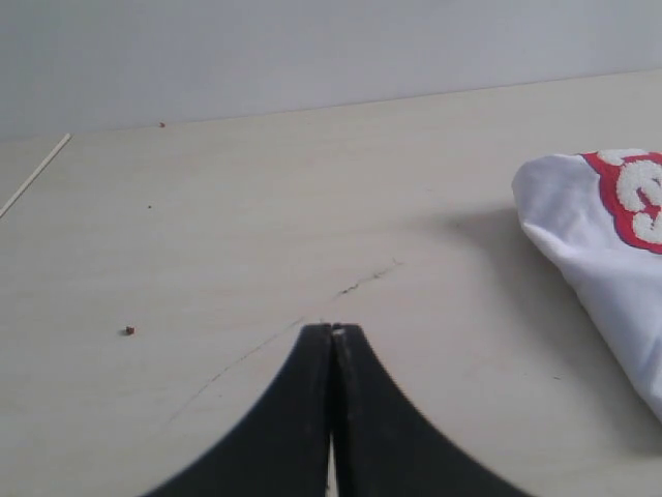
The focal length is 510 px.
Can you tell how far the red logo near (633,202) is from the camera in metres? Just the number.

0.377

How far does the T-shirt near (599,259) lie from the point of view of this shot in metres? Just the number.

0.345

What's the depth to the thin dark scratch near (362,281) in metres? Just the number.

0.384

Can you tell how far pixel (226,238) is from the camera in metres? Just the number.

0.449

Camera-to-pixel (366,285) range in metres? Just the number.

0.380

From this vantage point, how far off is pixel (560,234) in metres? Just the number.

0.373

